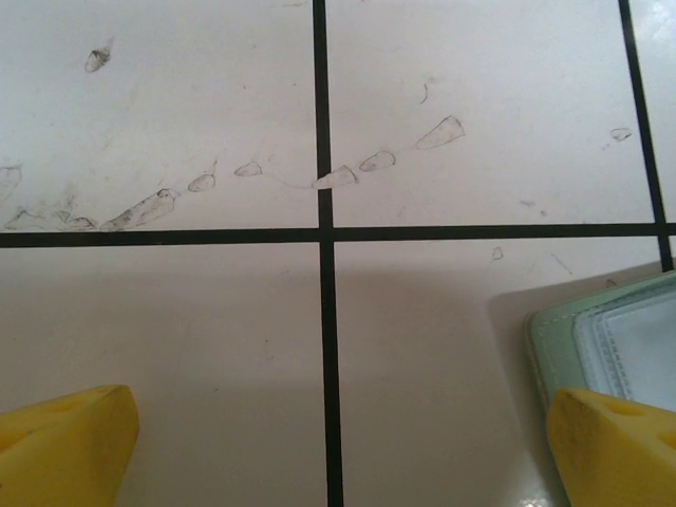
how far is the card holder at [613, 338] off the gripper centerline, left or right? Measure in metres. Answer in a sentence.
Measured sideways from the fingers, the position of the card holder at [613, 338] is 0.074 metres right.
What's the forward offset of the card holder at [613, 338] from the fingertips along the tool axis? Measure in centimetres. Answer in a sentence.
Ignoring sideways offset, the card holder at [613, 338] is ahead of the fingertips along the gripper's pointing direction by 2.3 centimetres.
